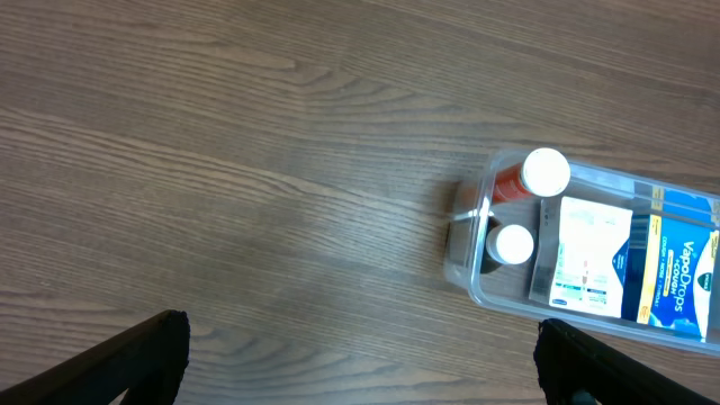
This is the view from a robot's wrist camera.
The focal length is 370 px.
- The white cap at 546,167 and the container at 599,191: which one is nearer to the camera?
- the white cap
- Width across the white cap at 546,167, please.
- about 0.034 m
